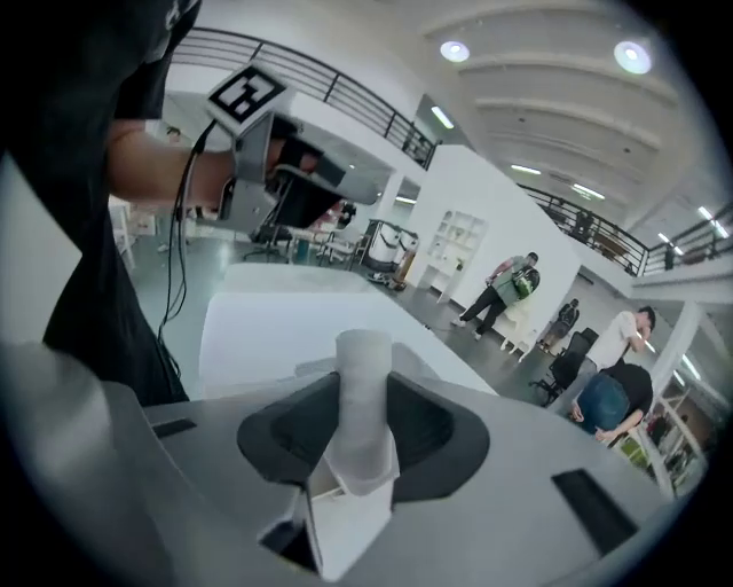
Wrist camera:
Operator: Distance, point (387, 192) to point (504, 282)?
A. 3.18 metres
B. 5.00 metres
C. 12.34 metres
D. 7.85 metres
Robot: A.
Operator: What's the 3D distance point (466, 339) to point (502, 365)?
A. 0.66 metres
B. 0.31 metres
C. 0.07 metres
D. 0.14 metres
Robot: A.
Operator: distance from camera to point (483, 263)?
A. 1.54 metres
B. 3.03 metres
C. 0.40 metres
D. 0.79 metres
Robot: B.
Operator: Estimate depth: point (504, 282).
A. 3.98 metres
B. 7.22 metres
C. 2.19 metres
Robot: C.
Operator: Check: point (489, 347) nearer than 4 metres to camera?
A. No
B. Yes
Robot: B.
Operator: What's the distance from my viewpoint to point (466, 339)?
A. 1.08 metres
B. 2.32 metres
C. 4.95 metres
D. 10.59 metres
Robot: B.
